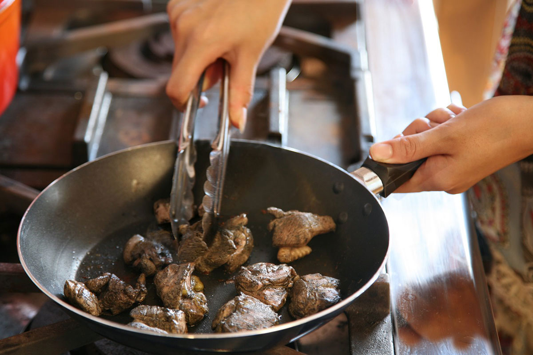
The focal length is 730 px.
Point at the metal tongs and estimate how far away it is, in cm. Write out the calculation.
Location: (189, 160)
Opposite edges: (176, 238), (224, 61)
Apparent span = sqrt((224 - 176)^2 + (238 - 61)^2) = 183 px
Physical span ≈ 15.4 cm
Distance from the camera = focal length * physical span / apparent span = 730 * 15.4 / 183 = 61.4 cm
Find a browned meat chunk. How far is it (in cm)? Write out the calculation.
Location: (219, 247)
Opposite edges: (178, 251), (253, 240)
Apparent span = sqrt((253 - 178)^2 + (251 - 240)^2) = 76 px
Physical span ≈ 6.2 cm
Distance from the camera = focal length * physical span / apparent span = 730 * 6.2 / 76 = 59.6 cm
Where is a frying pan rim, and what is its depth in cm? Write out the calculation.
Location: (205, 336)
Opposite edges: (19, 258), (384, 264)
Apparent span = sqrt((384 - 19)^2 + (264 - 258)^2) = 365 px
Physical span ≈ 23.8 cm
Distance from the camera = focal length * physical span / apparent span = 730 * 23.8 / 365 = 47.6 cm
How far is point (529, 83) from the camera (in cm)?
69.0
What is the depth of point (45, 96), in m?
0.794
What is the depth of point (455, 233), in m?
0.637
